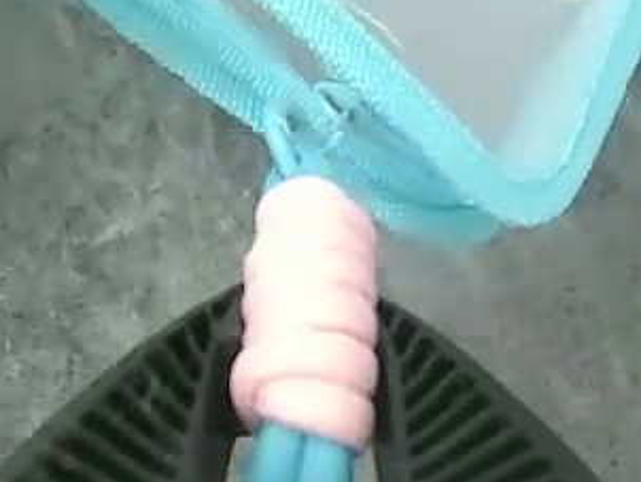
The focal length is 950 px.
Distance from camera: which is greater, the spot at 283,364 or the spot at 472,272? The farther one is the spot at 472,272.
Looking at this photo, what's the depth of the spot at 196,241? Roughly is fine. Around 11 in.
Camera-to-spot at 81,291 range? Roughly is fine. It's roughly 11 in from the lens.
i need the depth for the spot at 141,181
Roughly is fine. Somewhere near 11 in.
is the spot at 593,236 further away than 5 in from cam
Yes or no? yes
Tell me the distance between the camera and the spot at 529,366. Roughly is fine. Approximately 11 in.
I need the actual distance from the spot at 529,366 to the spot at 196,241, not the on-screen one. Roughly is fine. My estimate is 4 in.
How far do you reckon the spot at 472,272 is from the spot at 141,181? Roughly is fine. 4 in or so.
